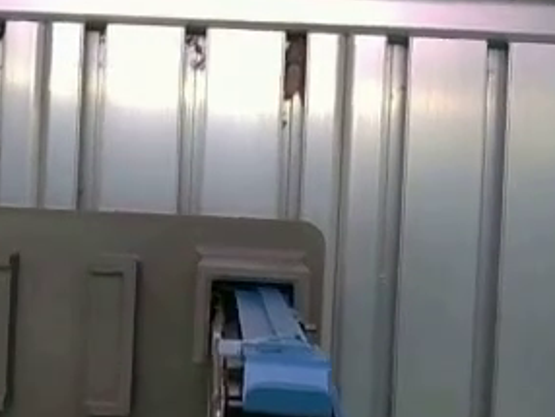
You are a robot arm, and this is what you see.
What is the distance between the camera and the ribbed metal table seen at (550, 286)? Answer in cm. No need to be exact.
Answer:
31
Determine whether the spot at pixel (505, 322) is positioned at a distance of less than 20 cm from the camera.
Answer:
nope
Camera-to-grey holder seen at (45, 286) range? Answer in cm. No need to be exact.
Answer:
29
